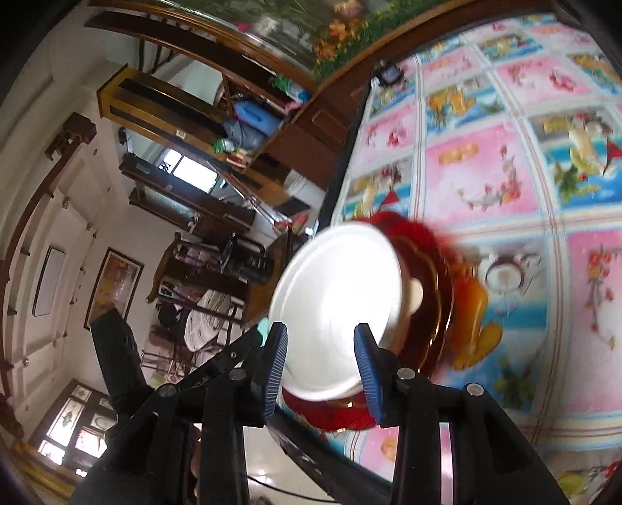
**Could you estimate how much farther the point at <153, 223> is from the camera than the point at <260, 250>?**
About 2.8 m

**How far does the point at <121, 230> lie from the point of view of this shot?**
About 3.6 m

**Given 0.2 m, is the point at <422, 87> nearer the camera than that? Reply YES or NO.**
NO

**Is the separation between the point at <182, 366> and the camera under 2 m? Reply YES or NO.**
NO

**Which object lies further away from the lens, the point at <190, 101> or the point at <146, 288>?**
The point at <146, 288>

